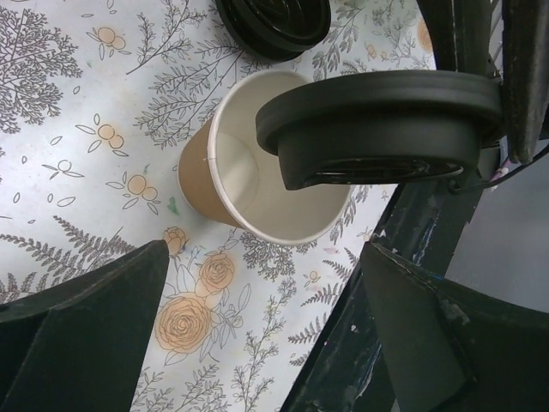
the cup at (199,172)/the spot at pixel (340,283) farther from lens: The spot at pixel (340,283)
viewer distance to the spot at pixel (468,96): 8.8 cm
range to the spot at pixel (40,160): 18.8 cm
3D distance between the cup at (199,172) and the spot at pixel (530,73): 13.2 cm
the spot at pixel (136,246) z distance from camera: 21.5 cm
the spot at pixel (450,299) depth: 8.4 cm
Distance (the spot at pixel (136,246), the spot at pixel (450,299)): 18.4 cm
